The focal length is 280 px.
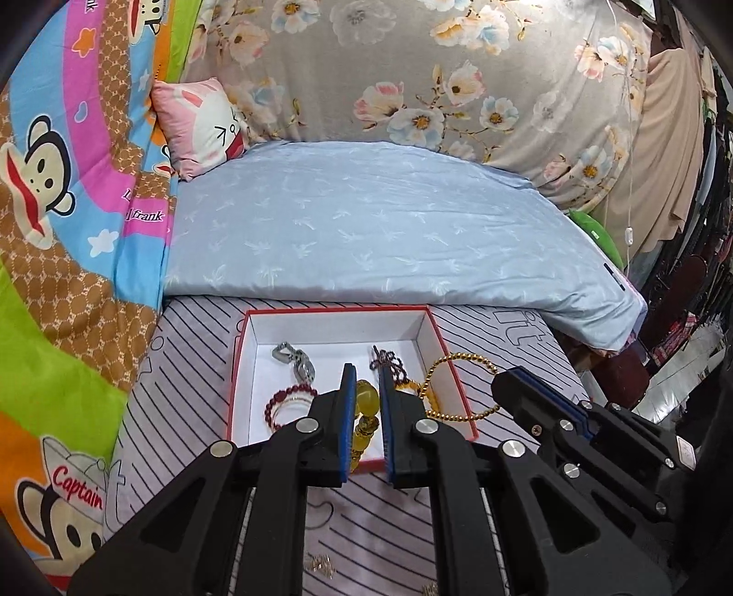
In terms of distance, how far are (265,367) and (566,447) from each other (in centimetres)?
32.8

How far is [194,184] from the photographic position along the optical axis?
2.080ft

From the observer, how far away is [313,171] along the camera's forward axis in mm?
759

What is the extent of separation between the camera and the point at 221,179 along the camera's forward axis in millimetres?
670

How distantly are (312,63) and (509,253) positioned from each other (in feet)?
2.91

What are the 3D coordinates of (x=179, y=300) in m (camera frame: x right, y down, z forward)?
(-0.305, 0.005, 0.388)

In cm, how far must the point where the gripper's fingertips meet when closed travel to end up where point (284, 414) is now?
20.5

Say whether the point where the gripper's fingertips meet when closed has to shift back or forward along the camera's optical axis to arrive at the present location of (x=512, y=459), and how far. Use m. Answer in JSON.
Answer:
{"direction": "back", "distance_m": 0.071}

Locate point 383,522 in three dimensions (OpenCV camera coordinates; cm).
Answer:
(1.7, 22.0, 21.1)

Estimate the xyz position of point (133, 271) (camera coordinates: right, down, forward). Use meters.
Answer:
(-0.379, -0.043, 0.340)

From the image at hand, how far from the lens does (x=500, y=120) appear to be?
34.46 inches

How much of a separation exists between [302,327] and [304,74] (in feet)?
3.03

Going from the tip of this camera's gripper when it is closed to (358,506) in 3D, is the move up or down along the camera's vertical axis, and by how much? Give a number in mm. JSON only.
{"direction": "down", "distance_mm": 170}

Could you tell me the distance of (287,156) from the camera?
32.91 inches

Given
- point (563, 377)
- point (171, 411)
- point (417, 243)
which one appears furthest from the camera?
point (417, 243)

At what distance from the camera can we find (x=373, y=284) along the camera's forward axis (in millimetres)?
421

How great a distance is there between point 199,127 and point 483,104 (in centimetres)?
99.7

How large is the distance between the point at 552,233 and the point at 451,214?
398 millimetres

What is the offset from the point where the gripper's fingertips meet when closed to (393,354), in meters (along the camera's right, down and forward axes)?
(0.036, 0.039, 0.234)

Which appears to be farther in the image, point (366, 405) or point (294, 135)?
point (294, 135)

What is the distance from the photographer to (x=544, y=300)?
470 mm

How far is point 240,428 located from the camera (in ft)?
0.78

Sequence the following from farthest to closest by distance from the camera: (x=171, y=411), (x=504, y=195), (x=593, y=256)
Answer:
(x=504, y=195)
(x=593, y=256)
(x=171, y=411)

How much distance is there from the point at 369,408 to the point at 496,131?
1201mm

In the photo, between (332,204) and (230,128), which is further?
(230,128)

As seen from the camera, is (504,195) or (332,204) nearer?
(332,204)

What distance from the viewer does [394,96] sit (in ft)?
2.75
